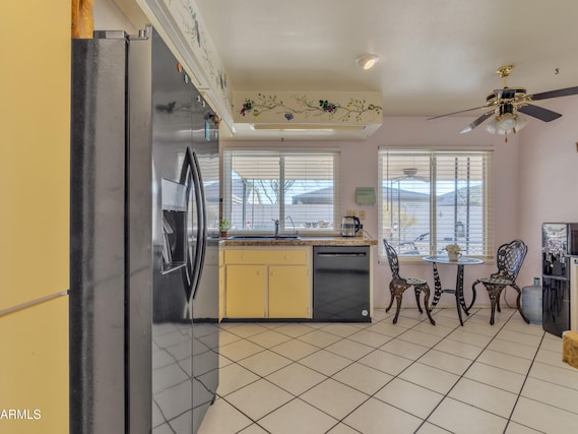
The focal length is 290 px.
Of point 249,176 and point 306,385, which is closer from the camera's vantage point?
point 306,385

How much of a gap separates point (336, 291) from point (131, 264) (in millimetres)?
2687

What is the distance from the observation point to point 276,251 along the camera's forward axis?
11.0ft

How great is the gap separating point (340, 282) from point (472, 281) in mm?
2072

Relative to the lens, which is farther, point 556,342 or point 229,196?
point 229,196

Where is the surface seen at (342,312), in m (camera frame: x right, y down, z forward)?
(0.63, 1.11, 3.37)

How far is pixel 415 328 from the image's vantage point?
10.6 feet

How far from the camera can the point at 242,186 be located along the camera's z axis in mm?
4148

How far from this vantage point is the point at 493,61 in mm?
2606

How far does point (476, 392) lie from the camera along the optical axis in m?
2.02

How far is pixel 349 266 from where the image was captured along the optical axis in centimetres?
336

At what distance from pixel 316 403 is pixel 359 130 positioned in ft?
9.52

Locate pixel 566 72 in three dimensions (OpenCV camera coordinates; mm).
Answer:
(2683, -1395, 2769)

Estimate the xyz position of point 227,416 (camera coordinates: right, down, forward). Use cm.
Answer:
(-38, 122, 179)

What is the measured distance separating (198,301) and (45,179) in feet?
3.12

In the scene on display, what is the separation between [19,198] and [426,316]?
400cm

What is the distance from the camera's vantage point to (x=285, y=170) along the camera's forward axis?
413 cm

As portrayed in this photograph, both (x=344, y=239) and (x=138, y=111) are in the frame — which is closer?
(x=138, y=111)

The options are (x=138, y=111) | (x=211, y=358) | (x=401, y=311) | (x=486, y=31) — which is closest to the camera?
(x=138, y=111)

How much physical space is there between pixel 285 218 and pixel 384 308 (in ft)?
6.04

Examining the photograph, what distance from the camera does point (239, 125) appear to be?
3.46 m

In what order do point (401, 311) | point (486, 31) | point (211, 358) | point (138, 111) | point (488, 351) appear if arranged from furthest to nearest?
point (401, 311), point (488, 351), point (486, 31), point (211, 358), point (138, 111)

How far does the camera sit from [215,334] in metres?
1.88
